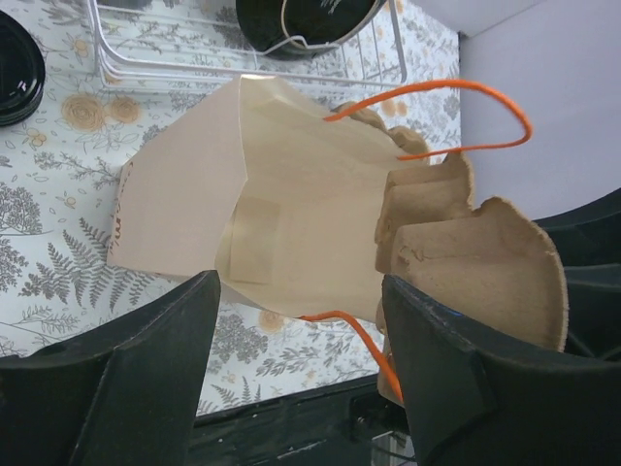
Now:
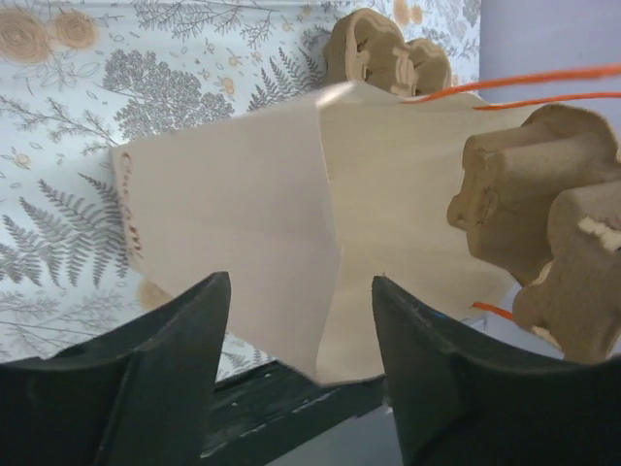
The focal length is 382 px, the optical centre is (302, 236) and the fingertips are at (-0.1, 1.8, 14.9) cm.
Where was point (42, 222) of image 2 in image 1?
[76, 251]
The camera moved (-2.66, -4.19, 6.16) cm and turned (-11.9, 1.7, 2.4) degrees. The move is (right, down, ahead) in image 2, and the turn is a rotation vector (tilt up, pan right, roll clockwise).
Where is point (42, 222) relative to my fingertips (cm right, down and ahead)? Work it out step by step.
Match in image 1: (76, 251)
Lens distortion: small
With the camera's turn undone = (76, 251) rotated by (11.9, -1.7, -2.4) degrees = (57, 181)
Disparity in y = 181 − 222 = -41 px
Pixels from centre = 181 − 236 = -55 px
Depth = (focal length × move down − pixels from centre × move ahead) ÷ disparity = (382 × (-4.19) − (-55) × 6.16) ÷ (-41) = (-1600.58 − (-338.8)) ÷ (-41) = -1261.78 ÷ (-41) = 30.8 cm
Right of the camera ≈ -21.4 cm
Down from the camera ≈ -1.1 cm
Offset = (right, down, depth) − fingertips = (-21.4, -1.1, 30.8) − (-0.1, 1.8, 14.9) = (-21.3, -2.9, 15.9) cm
Between the fingers? no
